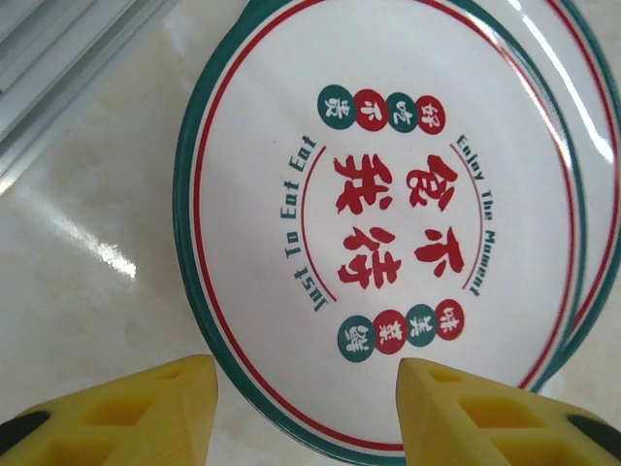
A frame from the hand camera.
[request] Give me the depth of the plate at [388, 223]. Measure in centimeters. Number only.
[reply] 15.8
[request] How far back from the lens is the spot at [90, 34]? Measure in centimeters. Number only.
[reply] 13.9
[request] How far does the camera sit from the glossy table at [87, 243]? Measure in centimeters. Number only.
[reply] 13.6
[request] Depth of the spot at [171, 341] from the viewer? Measure in centimeters. Number only.
[reply] 14.5
[request] how far away is the glossy table at [87, 243] from the plate at [388, 223]
Measure in centimeters. Number only.
[reply] 11.5
[request] Let me know the depth of the spot at [565, 298]. Measure in centimeters. Number only.
[reply] 17.8
[request] Determine the distance from the spot at [48, 317] to the spot at [169, 213]. Measure in centimeters. Number only.
[reply] 5.5
[request] How far is it from the spot at [90, 34] over to the spot at [171, 341]? Measure in centimeters. Number only.
[reply] 11.8
